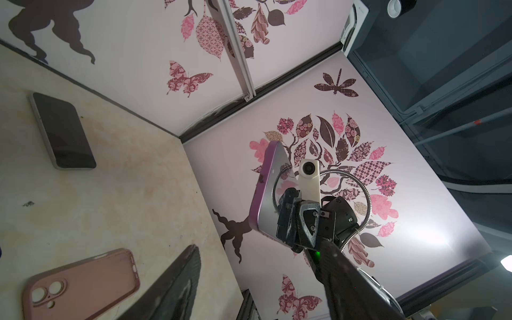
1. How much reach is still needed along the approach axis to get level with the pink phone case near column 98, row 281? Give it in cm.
11.0 cm.
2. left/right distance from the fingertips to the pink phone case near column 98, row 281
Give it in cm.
Left: 25.3 cm.
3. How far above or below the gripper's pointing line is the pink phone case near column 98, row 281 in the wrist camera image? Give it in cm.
Down: 21.1 cm.
